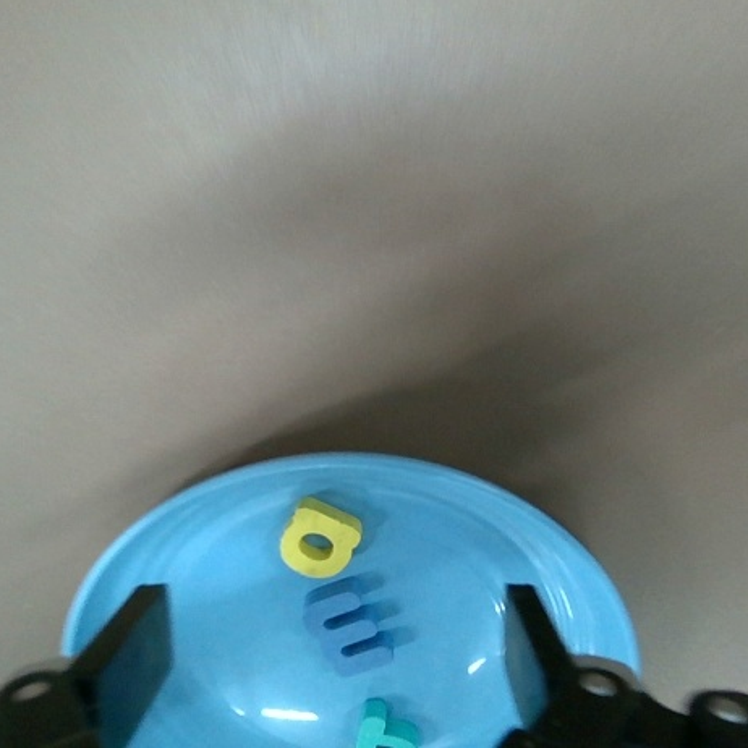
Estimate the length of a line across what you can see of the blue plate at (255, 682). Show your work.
Actual span ≈ 17.3 cm
Edges: (75, 600), (619, 600)
Span in the image = 619 − 75 = 544 px
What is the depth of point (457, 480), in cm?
18.4
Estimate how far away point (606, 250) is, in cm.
18.5
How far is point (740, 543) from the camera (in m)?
0.221
